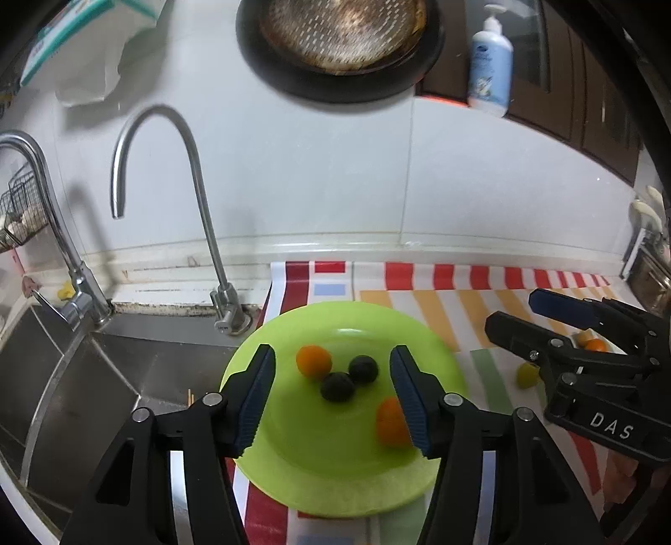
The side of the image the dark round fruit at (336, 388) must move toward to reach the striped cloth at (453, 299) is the right.
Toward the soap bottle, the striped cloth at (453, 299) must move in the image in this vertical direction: up.
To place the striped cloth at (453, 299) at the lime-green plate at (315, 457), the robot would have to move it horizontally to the left in the image.
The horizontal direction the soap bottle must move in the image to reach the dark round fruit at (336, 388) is left.
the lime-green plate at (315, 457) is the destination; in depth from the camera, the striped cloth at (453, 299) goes closer
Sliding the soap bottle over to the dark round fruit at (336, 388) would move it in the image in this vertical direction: down.
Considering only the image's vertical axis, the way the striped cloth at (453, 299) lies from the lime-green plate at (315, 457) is up.
